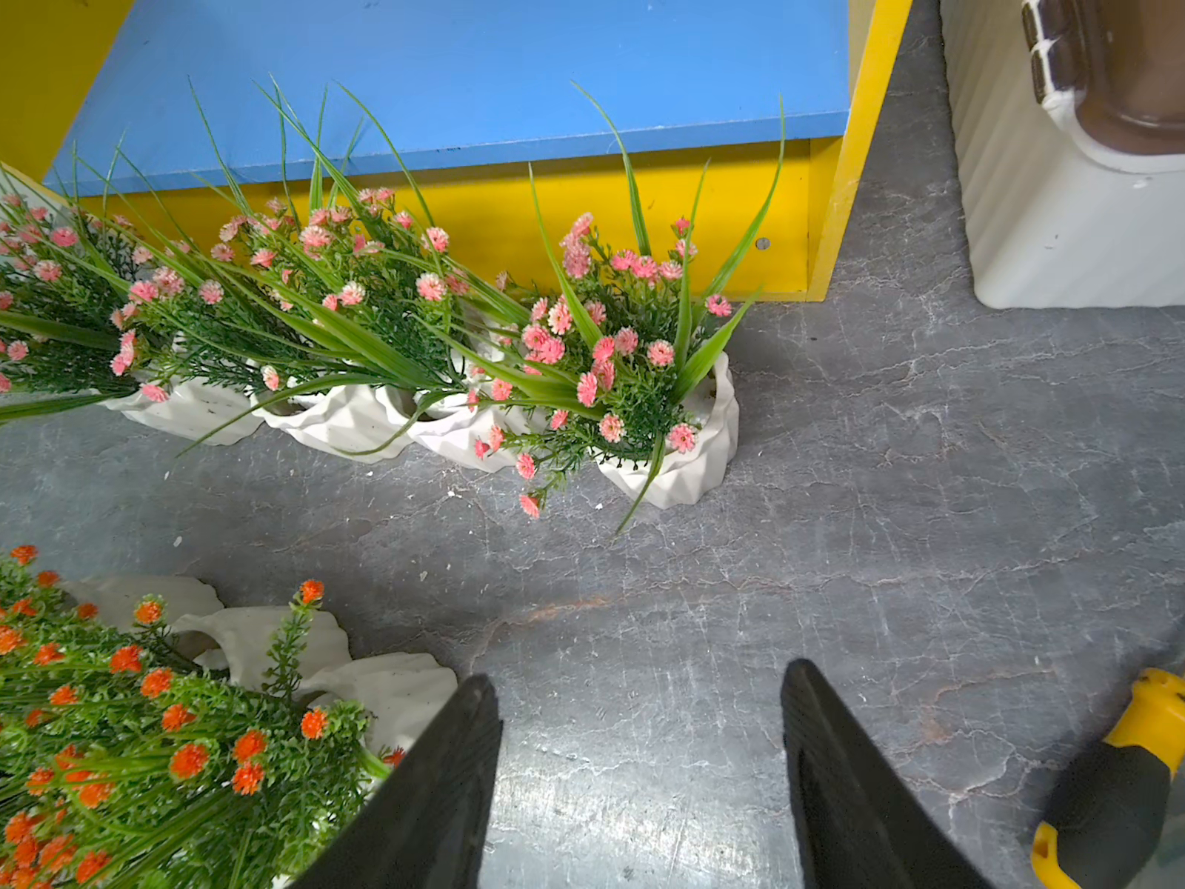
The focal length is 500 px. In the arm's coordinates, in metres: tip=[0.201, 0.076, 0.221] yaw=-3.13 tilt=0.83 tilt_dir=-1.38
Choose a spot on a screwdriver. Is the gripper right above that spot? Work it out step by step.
Screwdriver: pixel (1102, 822)
Where the gripper would land: (703, 655)
Error right in the picture ~ 0.170 m
Error up in the picture ~ -0.059 m
Picture right, in the arm's axes = (cos(yaw), sin(yaw)) = (cos(-3.13), sin(-3.13)) = (-1.000, -0.012)
Picture up, in the arm's axes = (-sin(yaw), cos(yaw)) = (0.012, -1.000)
Move = error right * picture right + error up * picture up = 0.170 * (-1.000, -0.012) + (-0.059) * (0.012, -1.000) = (-0.171, 0.057) m
New position = tip + move = (0.201, 0.076) + (-0.171, 0.057) = (0.030, 0.133) m
Distance to move = sqrt((-0.171)**2 + 0.057**2) = 0.180 m
Lined up (within 0.02 m)? 0.180 >= 0.02, so no
